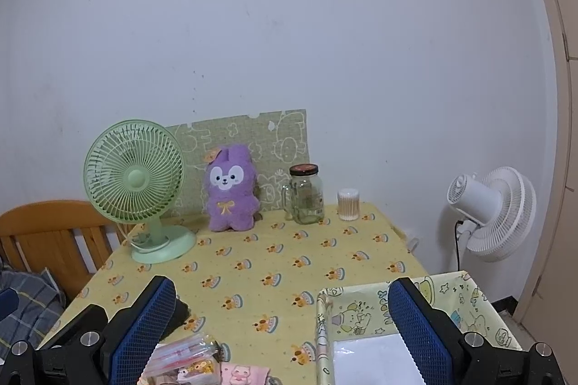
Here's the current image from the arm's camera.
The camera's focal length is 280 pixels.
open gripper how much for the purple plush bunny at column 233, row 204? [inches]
It's about 4.6 inches across.
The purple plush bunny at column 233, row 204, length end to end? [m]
Roughly 0.219 meters.
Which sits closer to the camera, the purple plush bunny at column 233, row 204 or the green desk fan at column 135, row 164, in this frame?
Should be the green desk fan.
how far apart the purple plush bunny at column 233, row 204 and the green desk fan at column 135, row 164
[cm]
approx 27.1 centimeters
